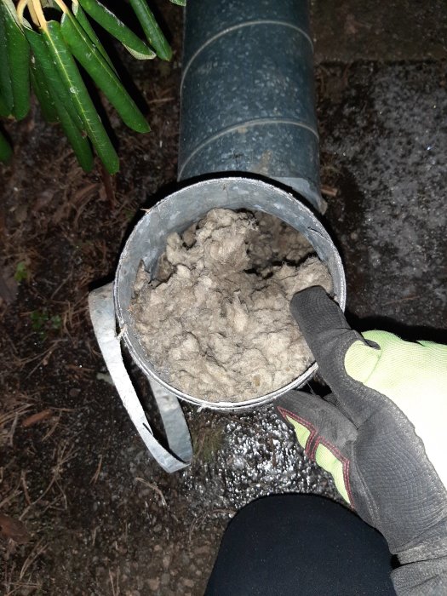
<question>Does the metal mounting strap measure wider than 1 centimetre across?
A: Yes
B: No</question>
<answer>A</answer>
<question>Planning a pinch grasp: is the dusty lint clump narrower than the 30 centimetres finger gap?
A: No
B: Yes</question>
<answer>B</answer>
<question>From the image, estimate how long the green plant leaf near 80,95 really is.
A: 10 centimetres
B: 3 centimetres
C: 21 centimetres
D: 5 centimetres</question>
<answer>A</answer>
